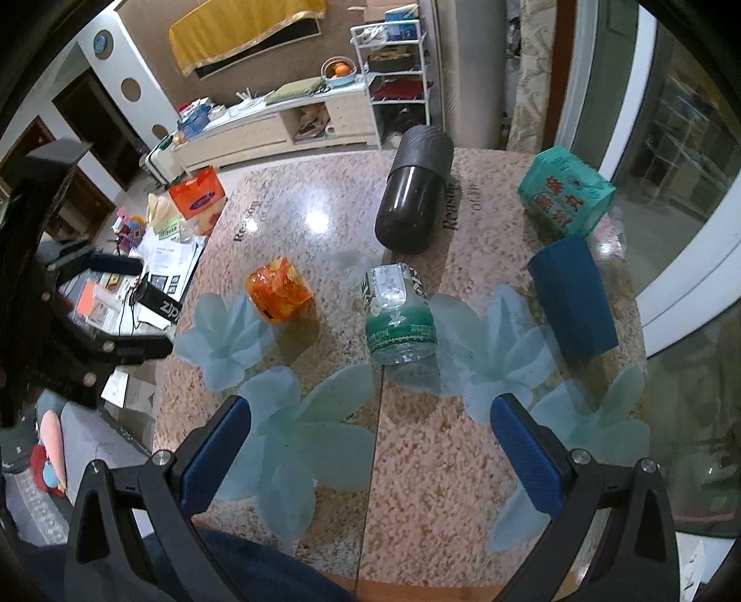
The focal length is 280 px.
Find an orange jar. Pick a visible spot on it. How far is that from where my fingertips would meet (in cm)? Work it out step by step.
Where the fingertips would meet: pixel (375, 392), depth ~ 12.9 cm
Orange jar: pixel (276, 287), depth ~ 27.9 cm
Ahead = object depth - fingertip depth = 27.9 - 12.9 = 15.0 cm
Right of the fingertips ~ -10.0 cm
Down from the fingertips ~ -6.4 cm
Distance = sqrt(ahead**2 + right**2 + down**2) = sqrt(15.0**2 + (-10.0)**2 + (-6.4)**2) = 19.1 cm
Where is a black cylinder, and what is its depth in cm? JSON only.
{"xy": [412, 201], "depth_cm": 28.5}
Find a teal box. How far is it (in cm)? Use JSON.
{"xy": [567, 193], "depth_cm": 23.3}
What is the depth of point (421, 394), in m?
0.270
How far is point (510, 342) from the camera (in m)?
0.272
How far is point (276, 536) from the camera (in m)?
0.229
